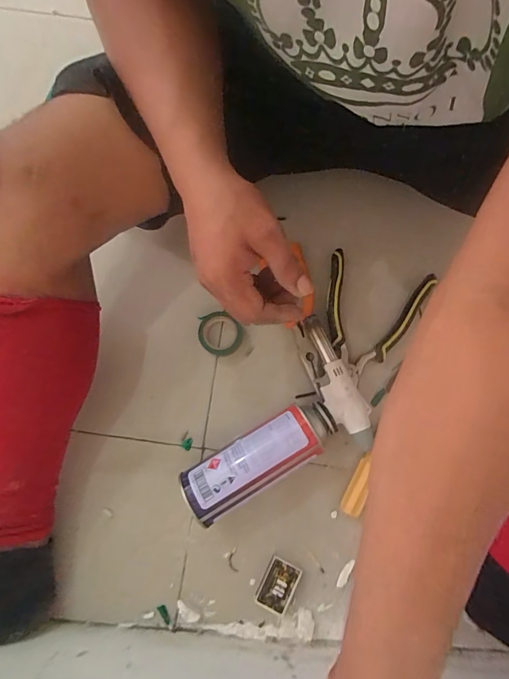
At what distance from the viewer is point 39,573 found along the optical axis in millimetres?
452

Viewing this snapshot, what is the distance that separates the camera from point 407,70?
254mm

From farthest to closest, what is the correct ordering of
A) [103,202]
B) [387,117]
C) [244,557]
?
[244,557] → [103,202] → [387,117]

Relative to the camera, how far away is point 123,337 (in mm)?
500

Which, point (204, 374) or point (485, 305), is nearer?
point (485, 305)

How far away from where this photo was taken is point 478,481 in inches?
7.89

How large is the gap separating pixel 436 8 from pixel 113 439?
0.497 m

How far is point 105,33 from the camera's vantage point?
12.95 inches

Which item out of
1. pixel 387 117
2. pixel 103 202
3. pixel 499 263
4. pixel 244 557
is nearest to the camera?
pixel 499 263

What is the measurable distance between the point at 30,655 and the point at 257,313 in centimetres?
40.6

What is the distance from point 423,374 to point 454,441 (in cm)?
4.3

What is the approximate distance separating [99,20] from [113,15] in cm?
1.9

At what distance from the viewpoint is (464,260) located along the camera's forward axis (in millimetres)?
237

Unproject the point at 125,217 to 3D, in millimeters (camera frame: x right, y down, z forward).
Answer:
(-130, -124, 385)

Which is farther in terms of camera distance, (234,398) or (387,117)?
(234,398)

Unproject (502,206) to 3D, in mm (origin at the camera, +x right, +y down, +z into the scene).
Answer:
(143, -77, 213)

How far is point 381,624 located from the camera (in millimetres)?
212

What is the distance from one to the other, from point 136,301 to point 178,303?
0.184 feet

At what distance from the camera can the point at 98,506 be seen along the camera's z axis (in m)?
0.474

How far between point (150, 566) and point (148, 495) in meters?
0.080

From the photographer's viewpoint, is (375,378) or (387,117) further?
(375,378)

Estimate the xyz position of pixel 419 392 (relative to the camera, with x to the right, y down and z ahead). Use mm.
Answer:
(101, 32, 232)

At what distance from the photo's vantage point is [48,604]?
0.445 m
